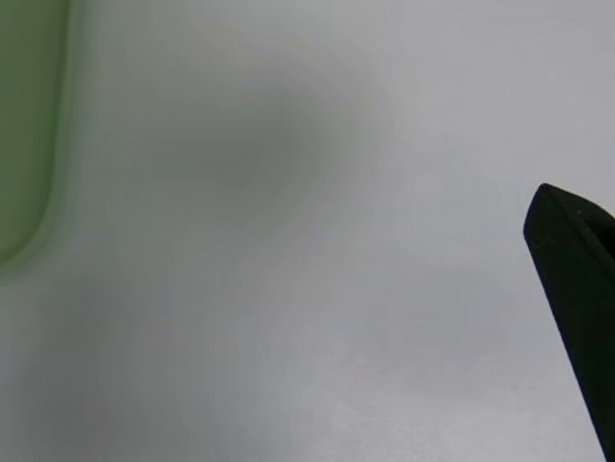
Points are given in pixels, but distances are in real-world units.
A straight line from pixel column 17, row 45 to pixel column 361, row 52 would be 0.11 m long.
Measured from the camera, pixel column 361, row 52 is 0.26 m away.
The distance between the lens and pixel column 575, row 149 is 0.26 m.
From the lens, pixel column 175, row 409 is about 0.25 m away.
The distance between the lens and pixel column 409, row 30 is 0.26 m.
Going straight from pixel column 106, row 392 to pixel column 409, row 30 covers 0.16 m.
